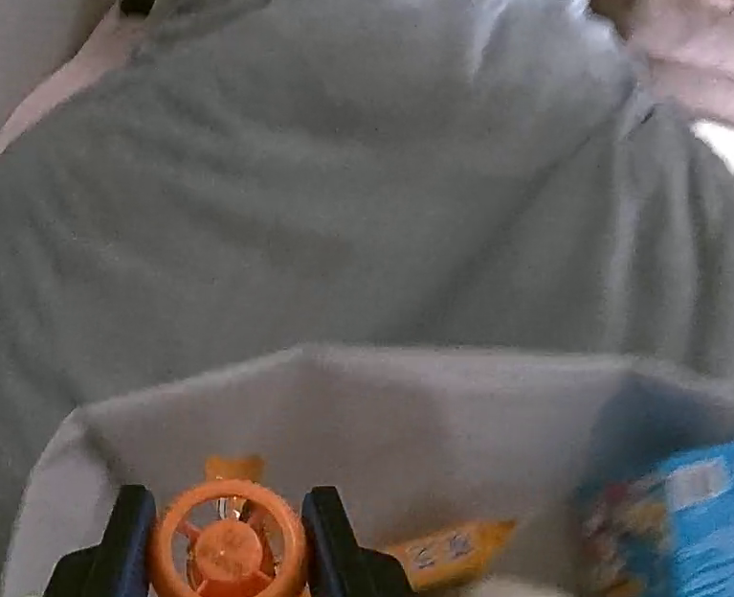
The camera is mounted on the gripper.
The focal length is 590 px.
Depth to pixel (132, 303), please. Report lengths in cm. Digits only.
=> 23.4
If you measured from the camera, would pixel (450, 201) or pixel (353, 468) be closer?
=> pixel (353, 468)
depth of pixel (144, 417)
Report lengths in cm. Digits only.
=> 20.6
how far apart pixel (144, 417) and pixel (353, 468)
Report lengths in cm. Digits only.
=> 8.5
